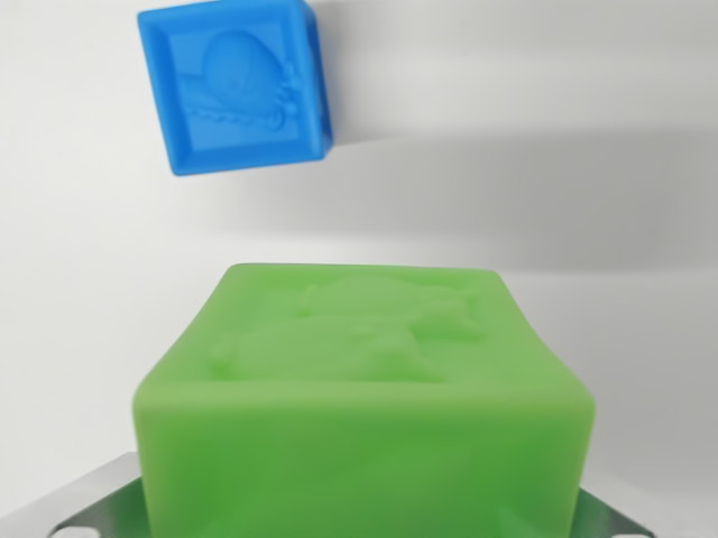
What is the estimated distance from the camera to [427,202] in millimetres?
252

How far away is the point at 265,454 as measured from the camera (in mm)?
72

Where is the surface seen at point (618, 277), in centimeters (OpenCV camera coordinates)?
(11.5, 0.3, 26.0)

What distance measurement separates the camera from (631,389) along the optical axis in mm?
276

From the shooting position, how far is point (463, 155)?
246 millimetres

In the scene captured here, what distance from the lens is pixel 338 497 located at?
75mm

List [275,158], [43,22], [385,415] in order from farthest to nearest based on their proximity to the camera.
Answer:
[43,22], [275,158], [385,415]

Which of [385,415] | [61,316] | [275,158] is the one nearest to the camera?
[385,415]

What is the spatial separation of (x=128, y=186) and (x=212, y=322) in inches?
7.53

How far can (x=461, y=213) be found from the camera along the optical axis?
0.253m

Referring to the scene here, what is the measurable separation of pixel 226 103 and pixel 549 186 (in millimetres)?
141

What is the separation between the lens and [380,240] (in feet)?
0.845

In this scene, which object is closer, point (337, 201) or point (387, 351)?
point (387, 351)

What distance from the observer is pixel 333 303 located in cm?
9.3

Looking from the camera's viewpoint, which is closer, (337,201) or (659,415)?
(337,201)

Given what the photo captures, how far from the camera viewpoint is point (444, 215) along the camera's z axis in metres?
0.254

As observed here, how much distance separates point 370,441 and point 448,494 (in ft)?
0.045

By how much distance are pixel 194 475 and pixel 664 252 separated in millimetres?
243

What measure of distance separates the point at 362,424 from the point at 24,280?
0.826 ft

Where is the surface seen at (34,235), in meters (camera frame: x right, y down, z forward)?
(-0.151, -0.016, 0.260)

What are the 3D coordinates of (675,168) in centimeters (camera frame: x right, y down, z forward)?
(13.3, -4.4, 24.6)

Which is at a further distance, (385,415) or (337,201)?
(337,201)
